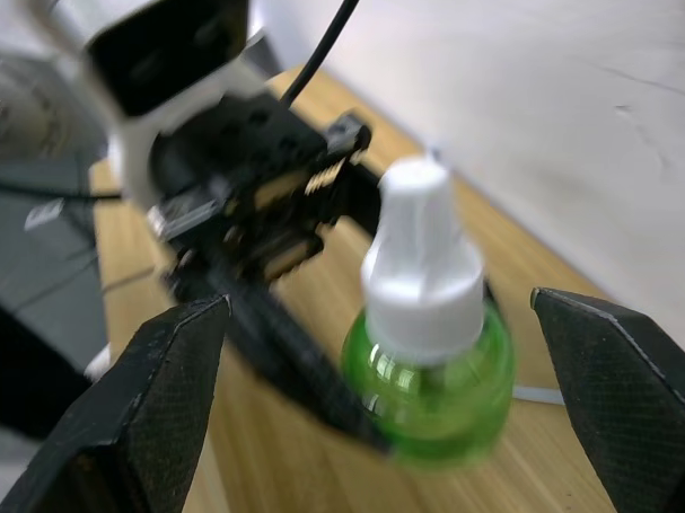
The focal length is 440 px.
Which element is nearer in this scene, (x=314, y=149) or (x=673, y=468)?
(x=673, y=468)

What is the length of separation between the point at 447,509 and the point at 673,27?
0.24 meters

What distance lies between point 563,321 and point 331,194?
0.10 meters

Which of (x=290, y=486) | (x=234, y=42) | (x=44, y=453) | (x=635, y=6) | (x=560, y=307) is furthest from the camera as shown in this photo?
(x=290, y=486)

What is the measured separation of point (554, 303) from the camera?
0.10 m

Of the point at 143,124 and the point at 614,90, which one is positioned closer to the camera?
the point at 143,124

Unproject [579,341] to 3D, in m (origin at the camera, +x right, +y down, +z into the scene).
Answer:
(0.046, 0.017, 0.085)

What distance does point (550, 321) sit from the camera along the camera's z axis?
0.314 feet

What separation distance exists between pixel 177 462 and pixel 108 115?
0.10 m

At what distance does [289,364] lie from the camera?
4.34 inches

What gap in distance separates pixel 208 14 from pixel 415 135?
0.37m

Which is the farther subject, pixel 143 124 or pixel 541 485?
pixel 541 485

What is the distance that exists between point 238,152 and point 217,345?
6.3 cm

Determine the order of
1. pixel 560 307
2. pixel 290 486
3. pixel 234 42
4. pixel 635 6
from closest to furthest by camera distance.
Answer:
1. pixel 560 307
2. pixel 234 42
3. pixel 635 6
4. pixel 290 486

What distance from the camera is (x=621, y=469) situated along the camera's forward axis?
0.232 feet

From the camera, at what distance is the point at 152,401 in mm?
64

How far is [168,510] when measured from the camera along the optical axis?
0.07m

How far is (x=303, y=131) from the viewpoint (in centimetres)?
13.7

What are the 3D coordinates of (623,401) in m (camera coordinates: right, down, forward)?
(0.045, 0.024, 0.070)

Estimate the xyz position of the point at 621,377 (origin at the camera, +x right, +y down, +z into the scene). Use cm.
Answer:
(4.6, 2.0, 7.1)

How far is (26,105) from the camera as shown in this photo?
0.20 m

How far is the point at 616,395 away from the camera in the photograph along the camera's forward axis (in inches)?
2.82

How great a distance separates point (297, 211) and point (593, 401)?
0.10 metres
